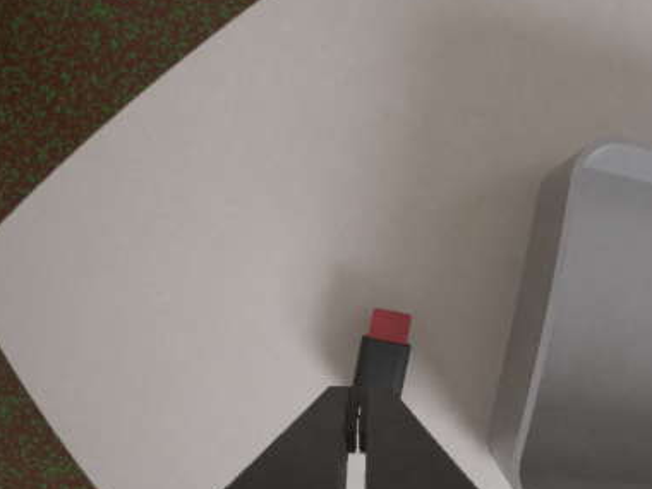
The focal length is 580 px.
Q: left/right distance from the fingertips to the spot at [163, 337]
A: Left by 10.1 cm
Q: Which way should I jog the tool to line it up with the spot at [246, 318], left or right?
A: Left
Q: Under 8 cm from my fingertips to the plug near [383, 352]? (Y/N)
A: N
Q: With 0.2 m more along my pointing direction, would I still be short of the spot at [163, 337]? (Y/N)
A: N
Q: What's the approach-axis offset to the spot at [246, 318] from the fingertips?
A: 12.3 cm
